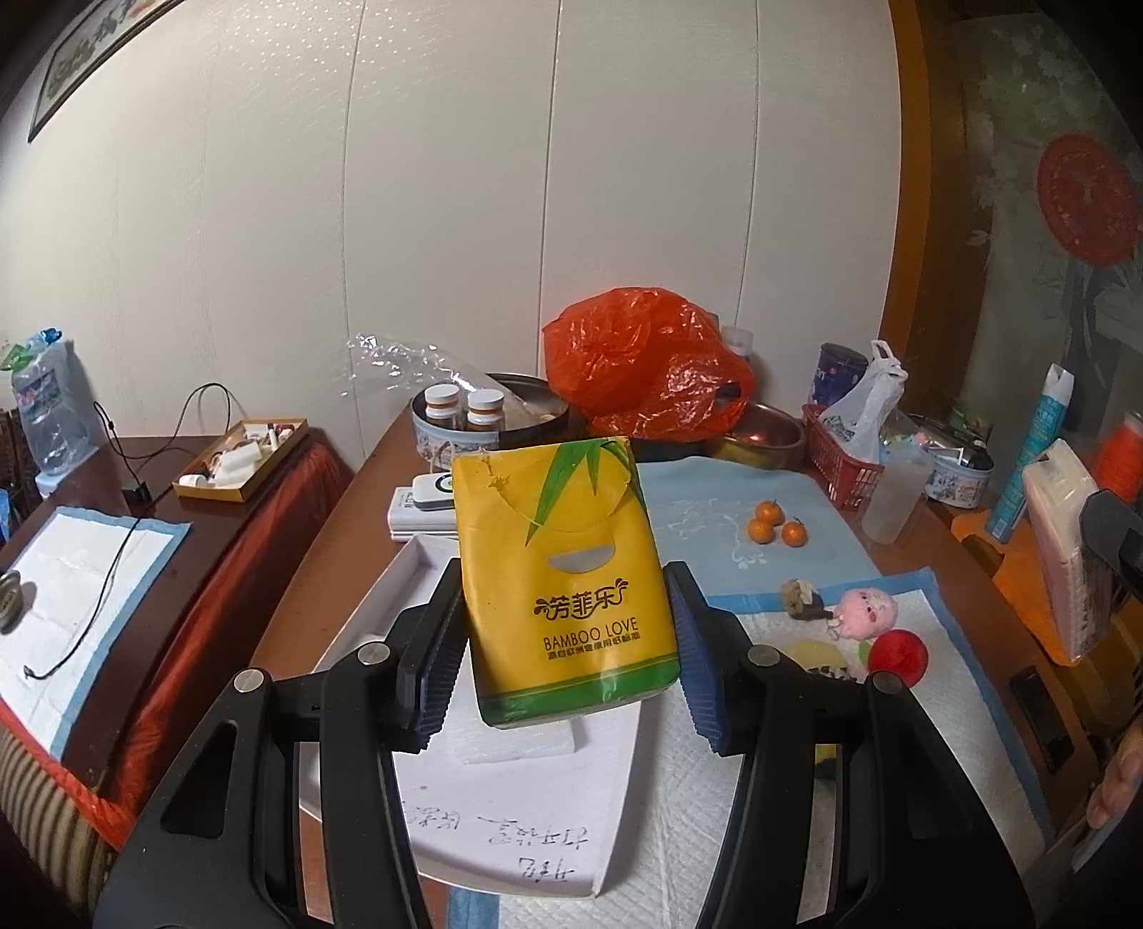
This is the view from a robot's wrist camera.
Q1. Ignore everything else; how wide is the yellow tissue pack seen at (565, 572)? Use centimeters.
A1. 4.8 cm

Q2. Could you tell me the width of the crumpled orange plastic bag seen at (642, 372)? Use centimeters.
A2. 22.9 cm

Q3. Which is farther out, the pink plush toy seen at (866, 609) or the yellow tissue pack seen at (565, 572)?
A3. the pink plush toy

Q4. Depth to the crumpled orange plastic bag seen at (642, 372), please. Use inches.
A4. 24.3 in

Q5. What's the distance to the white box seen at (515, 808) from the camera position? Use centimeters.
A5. 24.5 cm

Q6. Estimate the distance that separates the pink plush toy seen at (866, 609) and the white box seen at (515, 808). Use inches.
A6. 15.3 in

